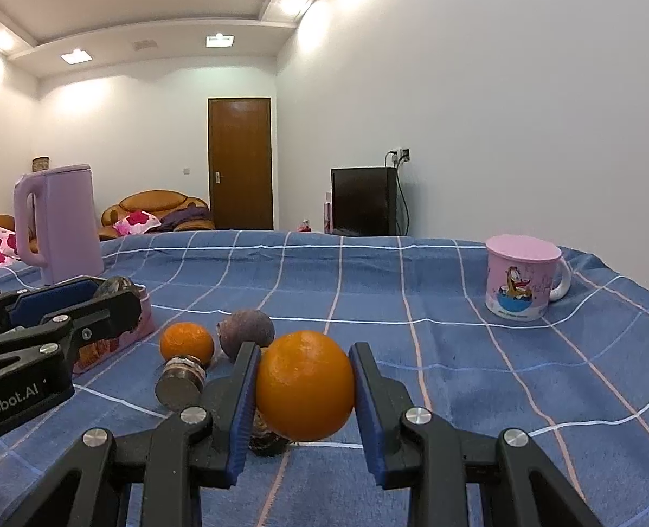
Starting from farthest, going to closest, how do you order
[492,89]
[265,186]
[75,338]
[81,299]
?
[265,186]
[492,89]
[81,299]
[75,338]

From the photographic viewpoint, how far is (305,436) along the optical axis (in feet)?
0.31

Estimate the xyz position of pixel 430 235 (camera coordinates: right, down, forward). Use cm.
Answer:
(53.7, -14.0, 161.9)

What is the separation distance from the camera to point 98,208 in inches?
144.74

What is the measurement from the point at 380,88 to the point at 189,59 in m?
3.38

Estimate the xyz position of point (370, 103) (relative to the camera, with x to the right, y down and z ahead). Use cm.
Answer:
(31.6, -104.7, 200.2)

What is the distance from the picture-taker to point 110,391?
20.9 centimetres

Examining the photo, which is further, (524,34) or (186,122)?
(186,122)

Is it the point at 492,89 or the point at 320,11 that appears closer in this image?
the point at 492,89

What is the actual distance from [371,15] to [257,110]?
112.14 inches

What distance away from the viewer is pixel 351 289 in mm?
454

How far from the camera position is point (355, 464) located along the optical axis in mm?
164

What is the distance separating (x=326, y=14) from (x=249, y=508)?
129.79 inches

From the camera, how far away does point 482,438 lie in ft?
0.23

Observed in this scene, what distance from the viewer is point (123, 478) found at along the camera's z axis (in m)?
0.06

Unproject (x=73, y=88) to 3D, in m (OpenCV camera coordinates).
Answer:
(-3.436, -2.477, 3.157)

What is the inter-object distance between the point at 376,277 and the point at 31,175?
23.37 inches

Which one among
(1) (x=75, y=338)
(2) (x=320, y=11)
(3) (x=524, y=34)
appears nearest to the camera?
(1) (x=75, y=338)

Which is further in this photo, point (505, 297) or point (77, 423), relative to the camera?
point (505, 297)

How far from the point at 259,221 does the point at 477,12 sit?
13.063 feet

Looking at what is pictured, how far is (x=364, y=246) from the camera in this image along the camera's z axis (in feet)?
1.62

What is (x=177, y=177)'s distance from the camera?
403.5 cm

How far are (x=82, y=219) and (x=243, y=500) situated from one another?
1.858ft
